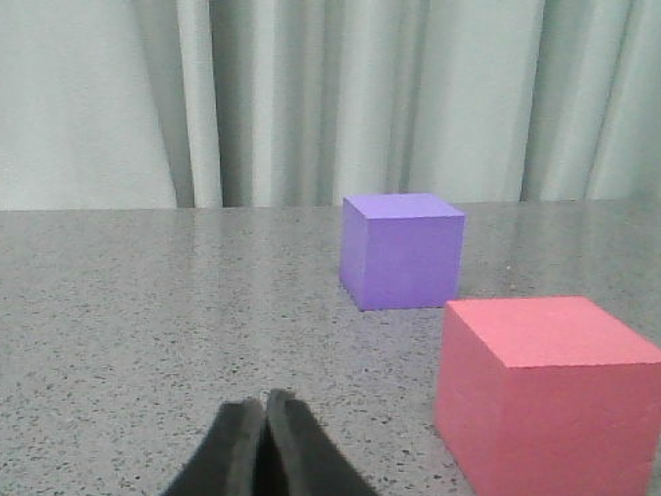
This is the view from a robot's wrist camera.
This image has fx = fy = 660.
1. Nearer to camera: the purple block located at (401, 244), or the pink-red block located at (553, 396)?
The pink-red block.
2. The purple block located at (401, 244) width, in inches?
3.1 in.
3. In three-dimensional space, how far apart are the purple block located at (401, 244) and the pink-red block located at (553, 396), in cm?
18.5 cm.
